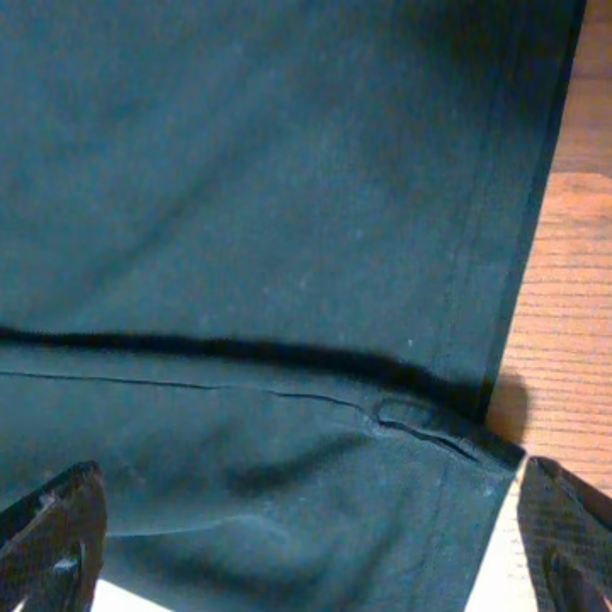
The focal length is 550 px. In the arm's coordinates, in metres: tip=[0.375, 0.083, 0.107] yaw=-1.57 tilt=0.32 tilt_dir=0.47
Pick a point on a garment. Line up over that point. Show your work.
Garment: at (152, 218)
Going straight down, the gripper lands at: (355, 352)
Offset right in the picture ≈ -0.081 m
Offset up in the picture ≈ 0.050 m
Picture right, in the arm's axes = (cos(yaw), sin(yaw)) = (cos(-1.57), sin(-1.57)) = (0.001, -1.000)
Picture up, in the arm's axes = (-sin(yaw), cos(yaw)) = (1.000, 0.001)
Move = offset right · picture right + offset up · picture up = -0.081 · (0.001, -1.000) + 0.050 · (1.000, 0.001) = (0.050, 0.081) m
Target = tip + move = (0.375, 0.083) + (0.050, 0.081) = (0.425, 0.164) m
Distance to move = √(0.050² + 0.081²) = 0.095 m
Lined up before the move (within 0.02 m)? 0.095 ≥ 0.02, so no
